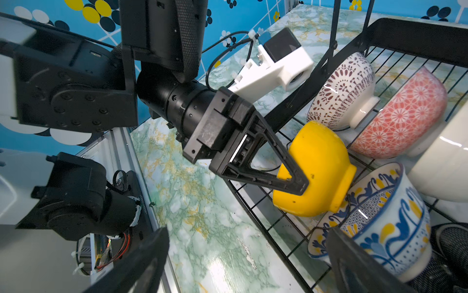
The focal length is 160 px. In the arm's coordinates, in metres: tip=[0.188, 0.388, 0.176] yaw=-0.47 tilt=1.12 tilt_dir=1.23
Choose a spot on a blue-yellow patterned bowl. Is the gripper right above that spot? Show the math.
Blue-yellow patterned bowl: pixel (379, 228)
Where the gripper would land: (273, 258)
Offset right in the picture ≈ 0.087 m
Offset up in the picture ≈ 0.008 m
Picture right, in the arm's axes = (cos(yaw), sin(yaw)) = (cos(-0.47), sin(-0.47)) = (0.892, -0.453)
Picture up, in the arm's axes = (-sin(yaw), cos(yaw)) = (0.453, 0.892)
Move = offset right × picture right + offset up × picture up = 0.087 × (0.892, -0.453) + 0.008 × (0.453, 0.892) = (0.081, -0.032) m
Target = tip + move = (0.188, 0.388) + (0.081, -0.032) = (0.269, 0.356) m
Distance to move = √(0.081² + (-0.032)²) = 0.087 m
Lined up (within 0.02 m)? 0.087 ≥ 0.02, so no
